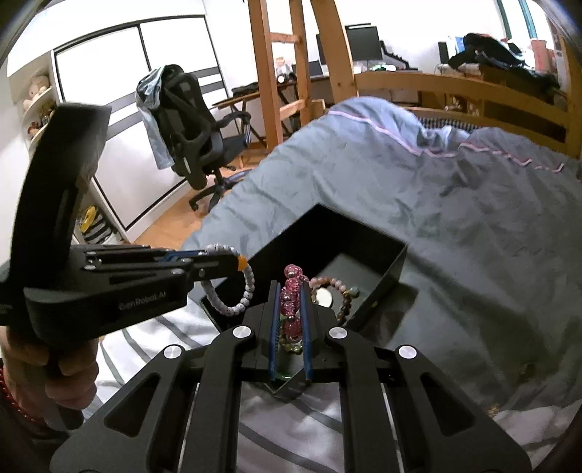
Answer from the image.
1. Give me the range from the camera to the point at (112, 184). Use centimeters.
137.5 cm from the camera.
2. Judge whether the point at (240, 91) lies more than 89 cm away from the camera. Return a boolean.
true
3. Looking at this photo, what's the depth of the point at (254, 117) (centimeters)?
Somewhere near 220.0 cm.
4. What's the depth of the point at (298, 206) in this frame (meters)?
Around 0.333 m.
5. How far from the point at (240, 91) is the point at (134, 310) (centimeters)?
Just about 201.1 cm.
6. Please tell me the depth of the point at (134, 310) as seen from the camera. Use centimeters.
I'd say 7.8 cm.
